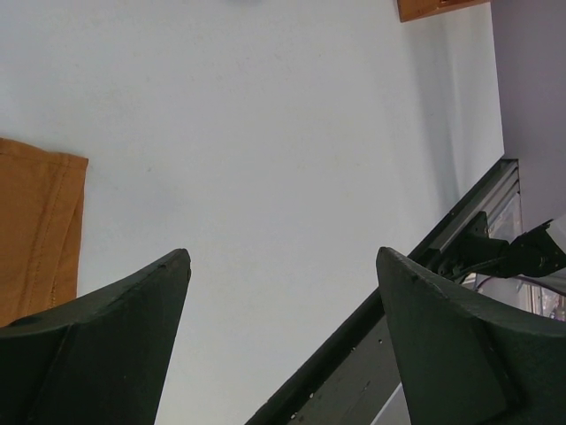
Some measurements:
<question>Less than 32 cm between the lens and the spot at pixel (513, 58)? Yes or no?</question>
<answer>No</answer>
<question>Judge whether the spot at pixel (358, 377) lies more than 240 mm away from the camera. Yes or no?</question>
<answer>Yes</answer>
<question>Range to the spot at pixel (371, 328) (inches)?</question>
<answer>17.6</answer>
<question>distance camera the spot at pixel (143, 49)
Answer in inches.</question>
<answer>9.5</answer>
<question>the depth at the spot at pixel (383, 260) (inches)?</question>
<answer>5.6</answer>
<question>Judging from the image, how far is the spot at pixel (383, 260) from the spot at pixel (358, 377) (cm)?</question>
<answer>34.6</answer>
